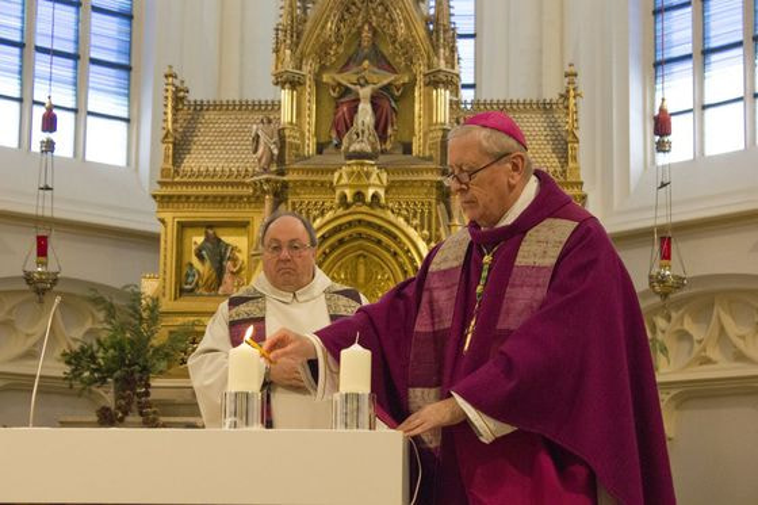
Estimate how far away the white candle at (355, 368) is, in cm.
346.5
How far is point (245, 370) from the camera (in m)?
3.471
